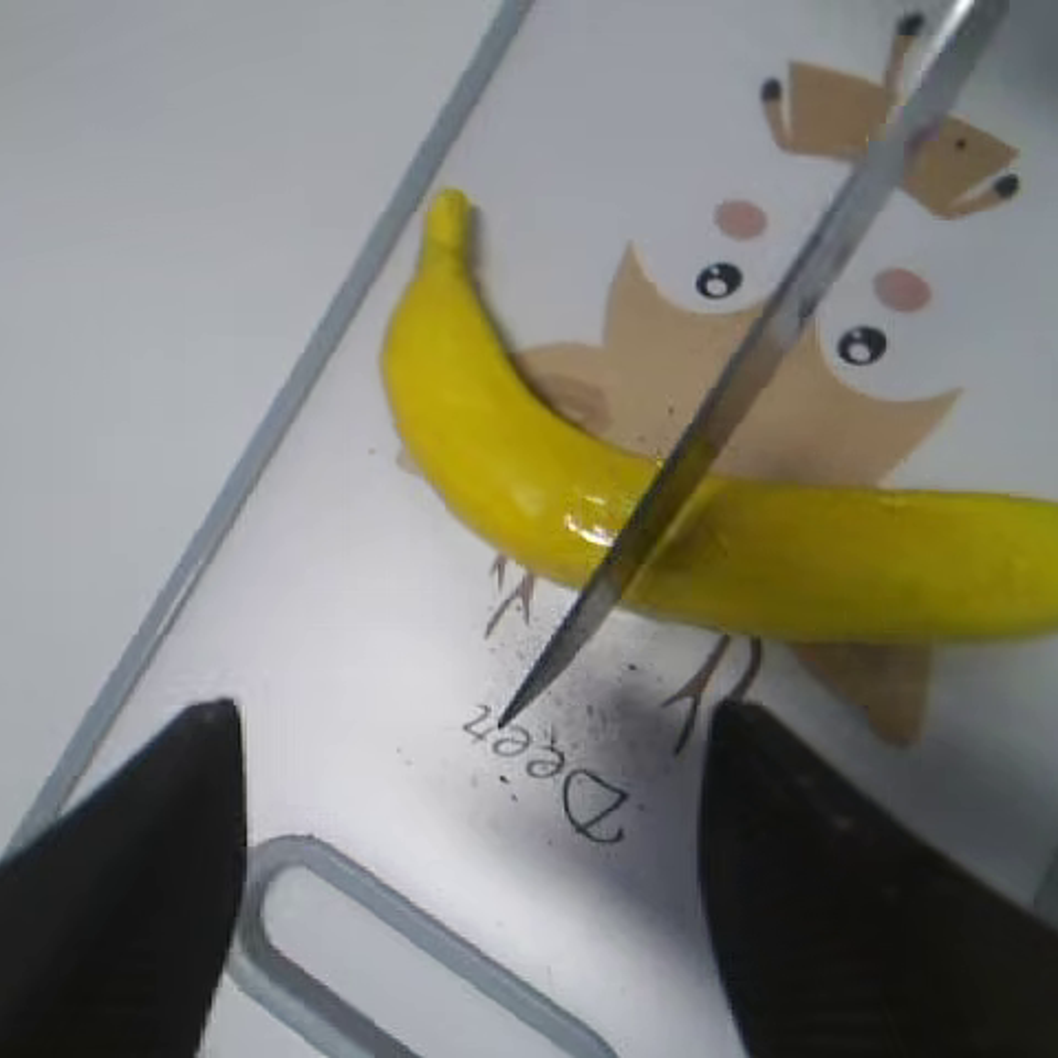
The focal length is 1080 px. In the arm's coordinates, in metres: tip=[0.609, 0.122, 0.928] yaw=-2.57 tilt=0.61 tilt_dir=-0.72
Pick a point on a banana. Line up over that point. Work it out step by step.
Banana: pixel (512, 463)
Going straight down, the gripper lands at: (581, 767)
Offset right in the image ≈ -0.012 m
Offset up in the image ≈ 0.067 m
Image right, in the arm's axes = (cos(yaw), sin(yaw)) = (cos(-2.57), sin(-2.57)) = (-0.841, -0.541)
Image up, in the arm's axes = (-sin(yaw), cos(yaw)) = (0.541, -0.841)
Move = offset right · image right + offset up · image up = -0.012 · (-0.841, -0.541) + 0.067 · (0.541, -0.841) = (0.046, -0.050) m
Goal = tip + move = (0.609, 0.122) + (0.046, -0.050) = (0.655, 0.072) m
Distance to move = √(0.046² + (-0.050)²) = 0.068 m
Lined up before moving (within 0.02 m)? 0.068 ≥ 0.02, so no
